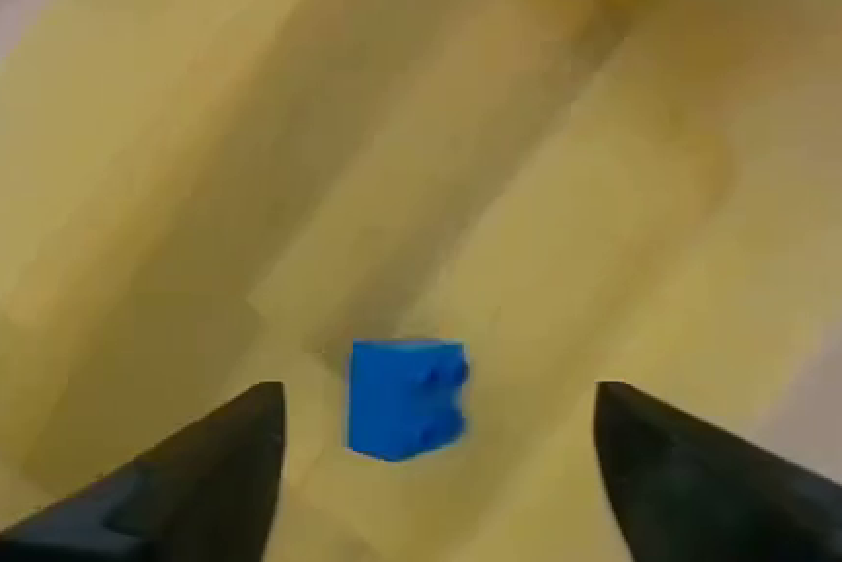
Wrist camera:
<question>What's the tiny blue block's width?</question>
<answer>35mm, roughly.</answer>
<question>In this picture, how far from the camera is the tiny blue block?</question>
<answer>Looks like 183mm.</answer>
